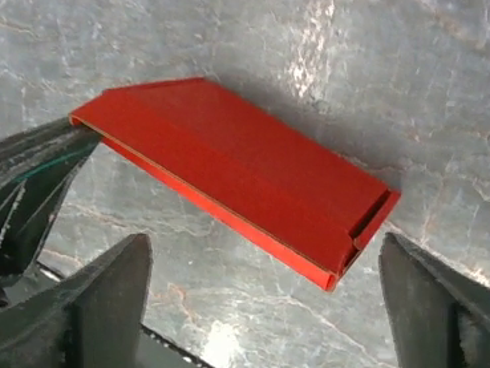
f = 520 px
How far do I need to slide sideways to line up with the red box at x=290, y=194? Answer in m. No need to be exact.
right: 0.01 metres
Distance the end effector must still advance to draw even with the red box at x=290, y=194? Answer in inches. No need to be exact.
around 2 inches
